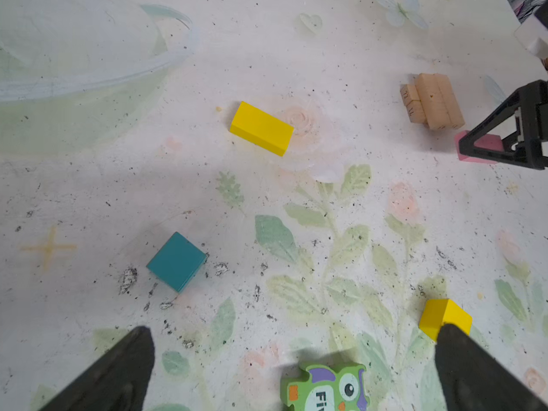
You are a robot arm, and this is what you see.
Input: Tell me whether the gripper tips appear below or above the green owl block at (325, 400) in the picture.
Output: above
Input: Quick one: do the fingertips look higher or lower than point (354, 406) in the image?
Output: higher
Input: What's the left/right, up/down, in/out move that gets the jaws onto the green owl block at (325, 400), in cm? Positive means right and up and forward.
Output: (2.4, -15.6, 6.7)
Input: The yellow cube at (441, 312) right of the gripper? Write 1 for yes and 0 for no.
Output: 1
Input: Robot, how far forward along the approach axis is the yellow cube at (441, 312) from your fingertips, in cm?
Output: 13.2
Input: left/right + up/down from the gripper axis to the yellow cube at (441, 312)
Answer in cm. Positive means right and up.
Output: (14.1, -14.5)
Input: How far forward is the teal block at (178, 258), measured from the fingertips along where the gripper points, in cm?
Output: 10.7
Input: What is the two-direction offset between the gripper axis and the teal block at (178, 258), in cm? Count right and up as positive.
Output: (-8.5, -5.8)
